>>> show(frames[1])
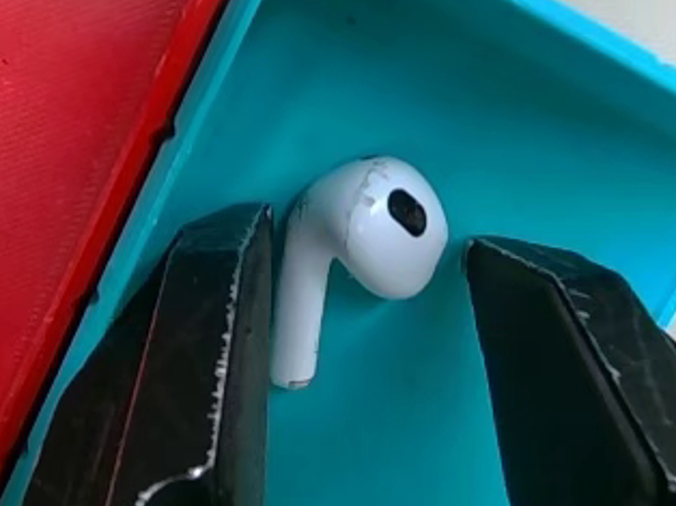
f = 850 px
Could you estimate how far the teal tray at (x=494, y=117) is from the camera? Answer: ~10.2 cm
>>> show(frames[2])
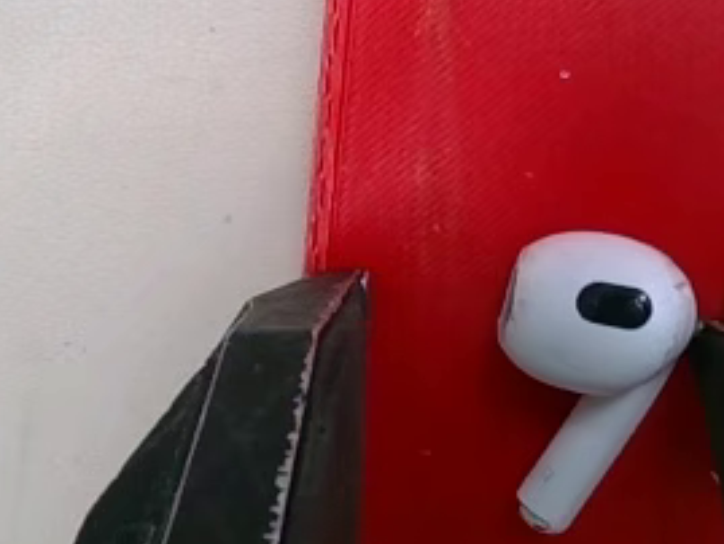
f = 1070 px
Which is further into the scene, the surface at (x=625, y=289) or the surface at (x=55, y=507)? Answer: The surface at (x=55, y=507)
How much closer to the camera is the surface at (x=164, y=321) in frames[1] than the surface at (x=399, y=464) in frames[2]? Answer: 3.7 cm
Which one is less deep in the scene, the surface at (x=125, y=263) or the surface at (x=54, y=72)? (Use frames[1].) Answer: The surface at (x=125, y=263)
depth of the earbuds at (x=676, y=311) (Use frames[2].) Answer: ~9.2 cm
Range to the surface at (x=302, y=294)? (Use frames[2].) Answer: ~9.9 cm
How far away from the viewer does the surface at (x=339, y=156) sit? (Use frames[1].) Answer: ~9.9 cm
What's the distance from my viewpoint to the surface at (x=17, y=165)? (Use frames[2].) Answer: ~10.7 cm
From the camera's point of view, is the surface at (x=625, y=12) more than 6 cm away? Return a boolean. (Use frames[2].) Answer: True
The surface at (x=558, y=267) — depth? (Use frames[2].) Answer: ~9.6 cm
